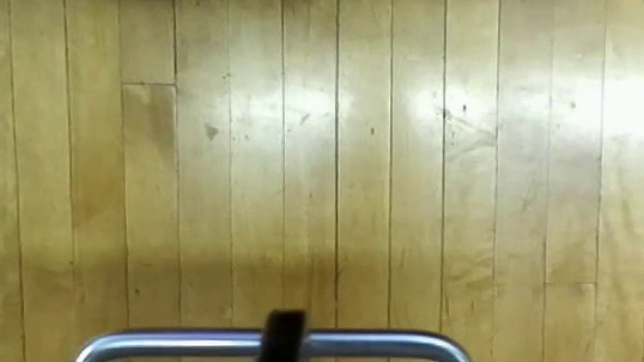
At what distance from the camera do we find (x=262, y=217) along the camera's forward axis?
96.5cm

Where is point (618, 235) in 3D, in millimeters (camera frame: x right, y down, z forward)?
(328, 60, 951)

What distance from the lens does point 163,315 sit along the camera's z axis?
974 mm

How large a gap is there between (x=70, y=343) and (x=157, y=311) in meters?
0.103

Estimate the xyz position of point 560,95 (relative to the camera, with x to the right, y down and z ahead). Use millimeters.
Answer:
(259, -92, 946)

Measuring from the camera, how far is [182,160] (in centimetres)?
96.3

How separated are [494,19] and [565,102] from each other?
0.384 ft

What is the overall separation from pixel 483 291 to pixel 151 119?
407 millimetres

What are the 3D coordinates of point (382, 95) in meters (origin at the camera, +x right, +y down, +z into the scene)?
(0.066, -0.091, 0.953)

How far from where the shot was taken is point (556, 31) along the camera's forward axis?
3.089 feet

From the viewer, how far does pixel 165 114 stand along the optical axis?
96.0cm

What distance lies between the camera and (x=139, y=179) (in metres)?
0.965

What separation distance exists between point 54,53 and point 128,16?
3.45 inches

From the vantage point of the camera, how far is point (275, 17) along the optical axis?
950mm

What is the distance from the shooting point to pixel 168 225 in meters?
0.968

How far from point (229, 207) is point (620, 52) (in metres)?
0.455

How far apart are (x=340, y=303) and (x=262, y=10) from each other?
0.326 metres

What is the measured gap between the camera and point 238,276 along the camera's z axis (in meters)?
0.970
